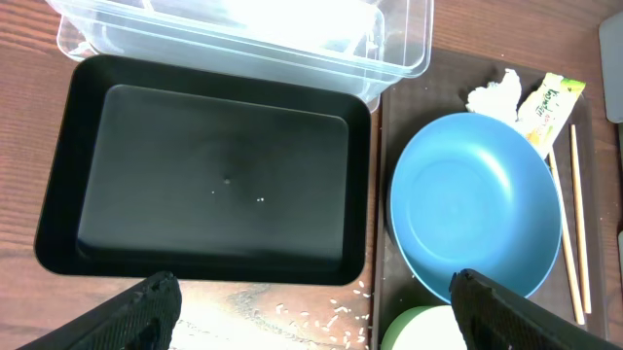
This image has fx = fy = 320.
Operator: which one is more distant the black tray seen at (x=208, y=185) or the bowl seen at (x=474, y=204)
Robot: The bowl
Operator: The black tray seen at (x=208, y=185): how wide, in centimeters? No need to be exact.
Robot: 27cm
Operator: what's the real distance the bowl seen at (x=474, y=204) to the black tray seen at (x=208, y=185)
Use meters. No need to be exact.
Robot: 0.30m
